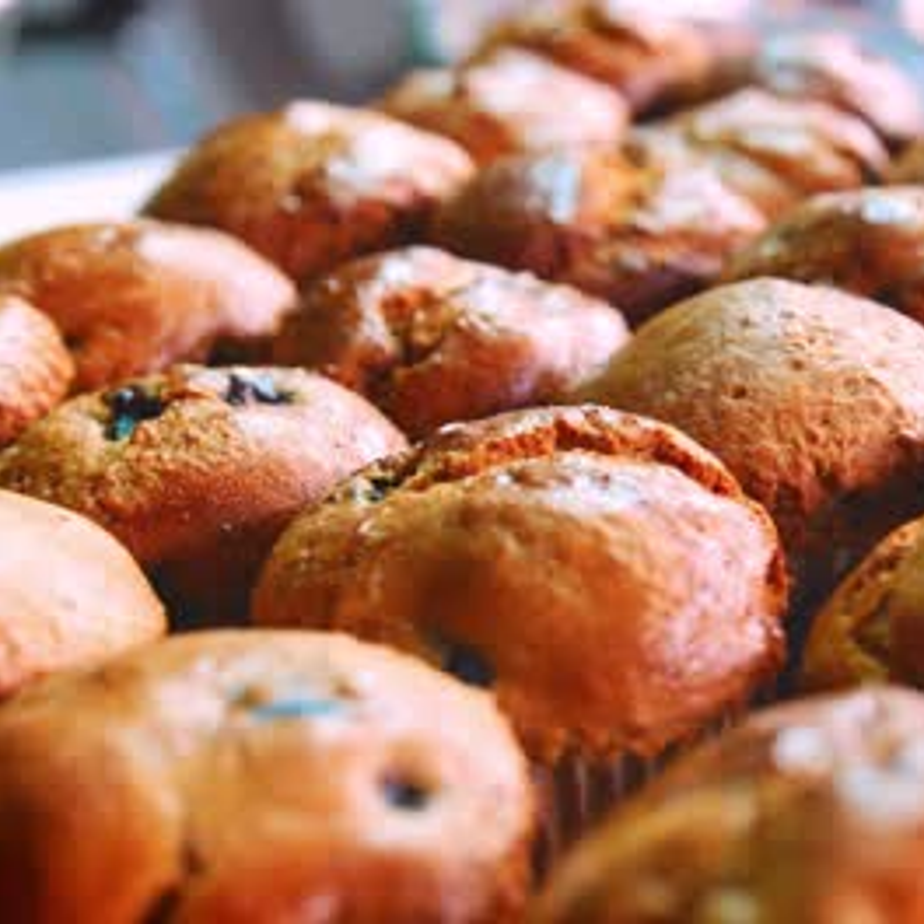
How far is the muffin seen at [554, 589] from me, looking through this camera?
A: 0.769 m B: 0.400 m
B
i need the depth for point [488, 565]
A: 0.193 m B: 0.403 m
B
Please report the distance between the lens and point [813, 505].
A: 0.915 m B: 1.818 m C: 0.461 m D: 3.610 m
C
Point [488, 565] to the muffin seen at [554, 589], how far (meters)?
0.010 m.
